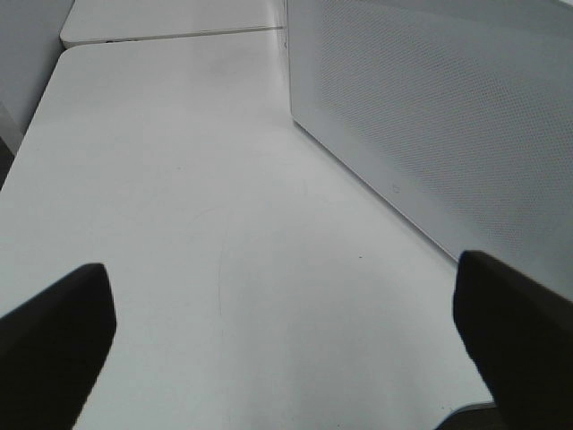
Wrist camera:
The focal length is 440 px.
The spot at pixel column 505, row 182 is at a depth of 13 inches.
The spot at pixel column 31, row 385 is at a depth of 3 inches.
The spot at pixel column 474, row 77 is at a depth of 12 inches.
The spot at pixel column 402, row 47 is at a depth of 14 inches.
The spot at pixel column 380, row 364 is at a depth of 14 inches.
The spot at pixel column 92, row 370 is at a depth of 4 inches.
